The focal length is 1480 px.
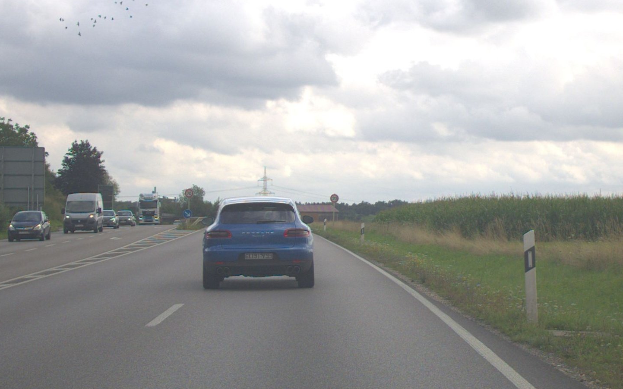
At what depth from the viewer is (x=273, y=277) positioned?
2467 centimetres

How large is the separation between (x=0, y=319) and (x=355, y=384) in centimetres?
892

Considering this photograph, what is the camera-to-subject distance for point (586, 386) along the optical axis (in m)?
11.3

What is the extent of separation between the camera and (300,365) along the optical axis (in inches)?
505

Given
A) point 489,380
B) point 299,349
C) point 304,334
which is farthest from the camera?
point 304,334

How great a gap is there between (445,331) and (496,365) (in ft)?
10.6

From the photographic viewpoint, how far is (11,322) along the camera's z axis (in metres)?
18.8

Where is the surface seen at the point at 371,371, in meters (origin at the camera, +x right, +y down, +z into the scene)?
(0.50, 1.47, 12.38)

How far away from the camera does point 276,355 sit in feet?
45.6

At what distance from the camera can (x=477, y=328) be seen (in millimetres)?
16575

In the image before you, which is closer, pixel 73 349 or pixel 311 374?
pixel 311 374

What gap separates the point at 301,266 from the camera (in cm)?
2433

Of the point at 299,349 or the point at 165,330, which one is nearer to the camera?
the point at 299,349

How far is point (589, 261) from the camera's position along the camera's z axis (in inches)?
1191

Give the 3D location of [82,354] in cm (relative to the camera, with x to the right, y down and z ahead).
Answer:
(-220, 153, 1426)

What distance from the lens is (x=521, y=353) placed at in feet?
45.0

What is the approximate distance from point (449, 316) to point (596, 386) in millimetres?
6694

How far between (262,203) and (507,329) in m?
8.79

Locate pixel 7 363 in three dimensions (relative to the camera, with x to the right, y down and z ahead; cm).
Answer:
(-280, 155, 1365)

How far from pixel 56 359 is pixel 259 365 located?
2026 millimetres

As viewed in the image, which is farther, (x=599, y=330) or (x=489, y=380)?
(x=599, y=330)

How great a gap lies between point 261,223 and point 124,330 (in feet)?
24.4

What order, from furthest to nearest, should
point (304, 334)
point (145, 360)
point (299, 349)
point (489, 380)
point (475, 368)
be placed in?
1. point (304, 334)
2. point (299, 349)
3. point (145, 360)
4. point (475, 368)
5. point (489, 380)
